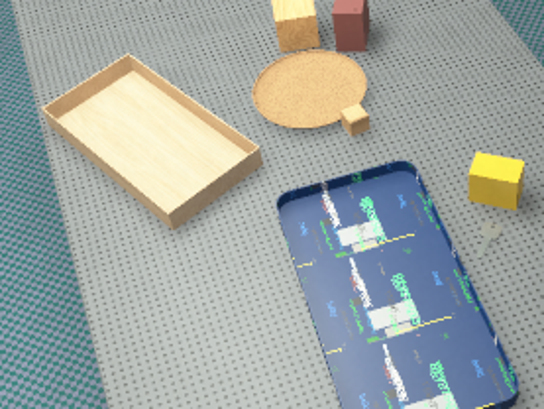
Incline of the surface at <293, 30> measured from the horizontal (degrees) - 90 deg
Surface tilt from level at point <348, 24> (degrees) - 89 deg
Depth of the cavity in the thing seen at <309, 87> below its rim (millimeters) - 9 millimeters
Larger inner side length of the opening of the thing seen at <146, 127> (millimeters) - 293 millimeters
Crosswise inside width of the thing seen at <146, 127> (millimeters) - 150 millimeters
